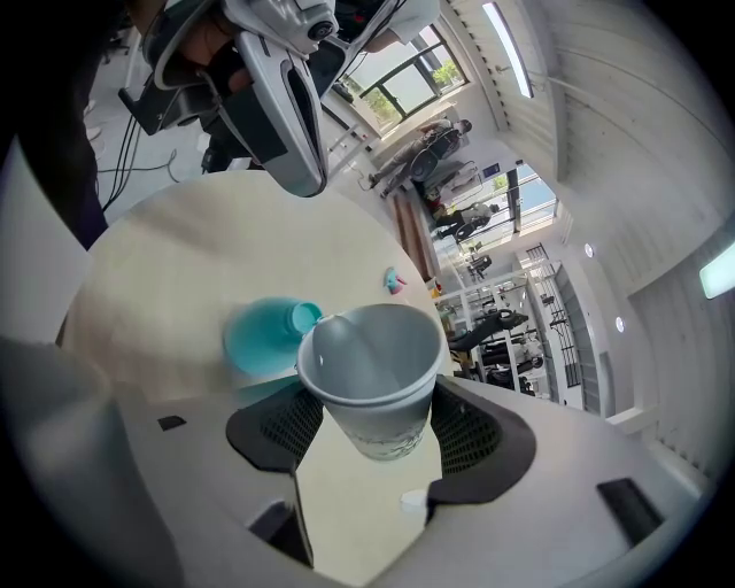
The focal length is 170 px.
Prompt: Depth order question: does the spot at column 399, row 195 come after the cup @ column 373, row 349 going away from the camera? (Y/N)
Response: Y

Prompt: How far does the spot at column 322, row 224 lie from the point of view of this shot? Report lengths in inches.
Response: 14

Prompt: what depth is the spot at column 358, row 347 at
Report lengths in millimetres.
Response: 103

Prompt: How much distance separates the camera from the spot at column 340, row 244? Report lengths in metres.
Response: 0.38

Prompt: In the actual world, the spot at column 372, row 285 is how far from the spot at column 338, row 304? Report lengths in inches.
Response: 5

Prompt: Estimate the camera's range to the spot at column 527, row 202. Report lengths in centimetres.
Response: 425

